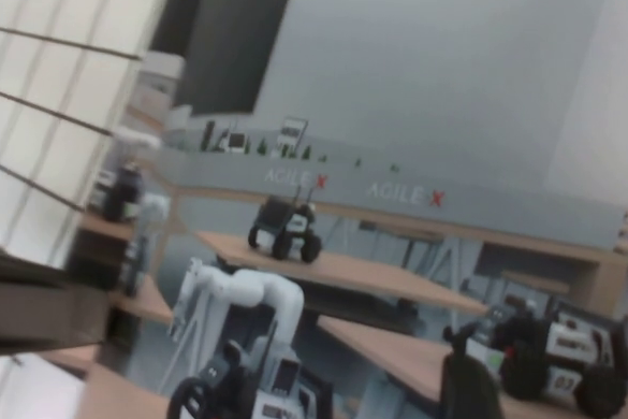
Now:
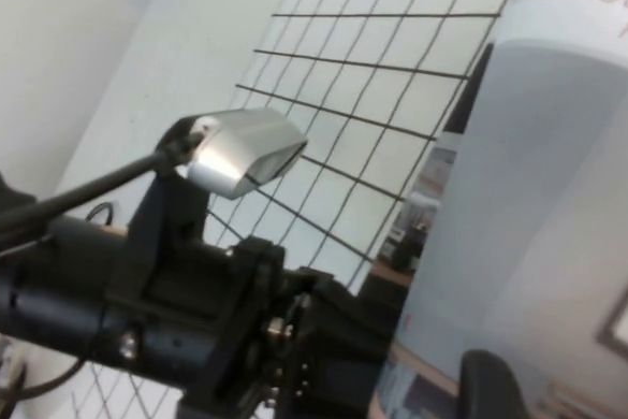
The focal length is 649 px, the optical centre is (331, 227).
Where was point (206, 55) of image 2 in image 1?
out of view
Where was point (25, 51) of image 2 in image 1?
out of view
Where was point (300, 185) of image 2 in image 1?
out of view
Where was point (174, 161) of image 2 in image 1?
moved
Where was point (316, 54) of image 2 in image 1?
out of view
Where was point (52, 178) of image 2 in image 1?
out of view
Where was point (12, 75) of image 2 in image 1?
out of view
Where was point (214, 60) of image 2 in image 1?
out of view
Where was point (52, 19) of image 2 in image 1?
out of view
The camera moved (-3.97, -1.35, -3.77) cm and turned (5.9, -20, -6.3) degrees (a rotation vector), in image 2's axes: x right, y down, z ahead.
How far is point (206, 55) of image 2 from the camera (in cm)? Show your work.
Match in image 1: out of view, so can't triangulate
Depth by eye: about 78.4 cm
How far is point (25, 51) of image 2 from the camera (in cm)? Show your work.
Match in image 1: out of view, so can't triangulate
Depth by eye: about 119.4 cm
